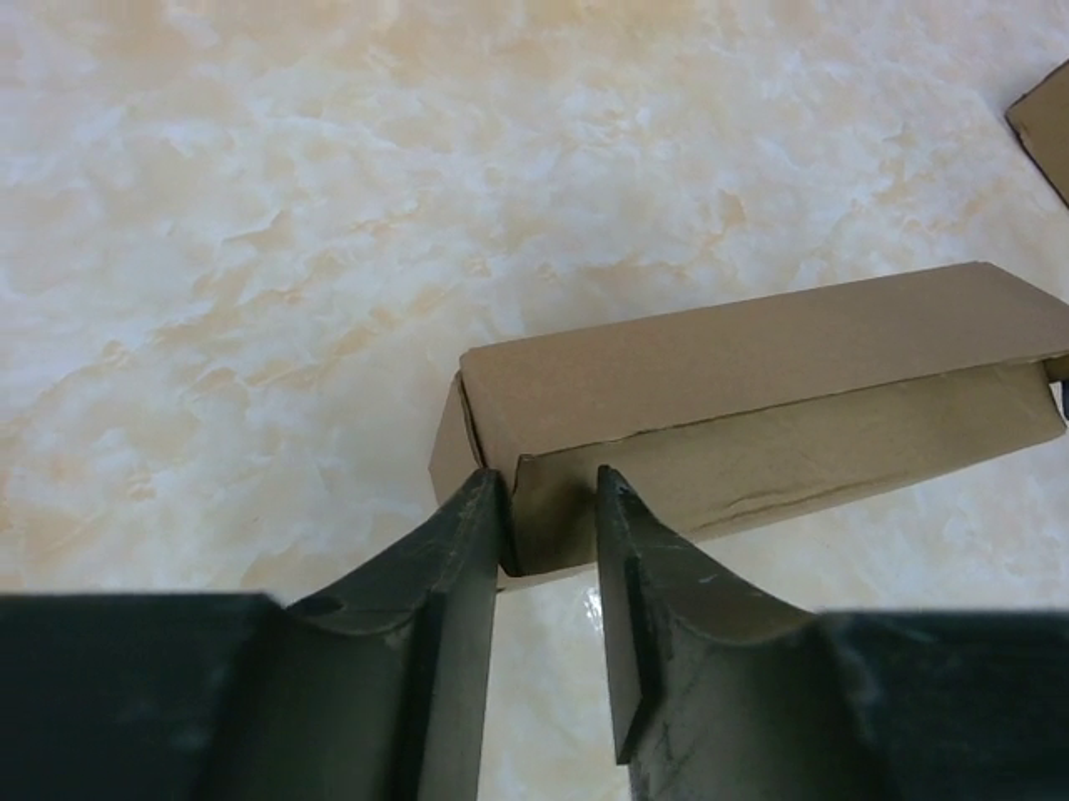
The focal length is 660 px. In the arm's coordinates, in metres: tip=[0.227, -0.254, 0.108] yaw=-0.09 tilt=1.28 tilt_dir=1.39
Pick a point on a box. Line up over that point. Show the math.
Box: at (752, 357)
Where the gripper would land: (547, 485)
Gap right in the picture ≈ 0.053 m
Gap up in the picture ≈ 0.036 m
Picture right, in the arm's axes = (cos(yaw), sin(yaw)) = (cos(-0.09), sin(-0.09)) = (0.996, -0.090)
Picture up, in the arm's axes = (-sin(yaw), cos(yaw)) = (0.090, 0.996)
Move = gap right * picture right + gap up * picture up = 0.053 * (0.996, -0.090) + 0.036 * (0.090, 0.996) = (0.056, 0.031) m
New position = tip + move = (0.227, -0.254) + (0.056, 0.031) = (0.283, -0.223) m
Distance to move = sqrt(0.056^2 + 0.031^2) = 0.064 m
Lined up already (within 0.02 m)? 0.064 >= 0.02, so no
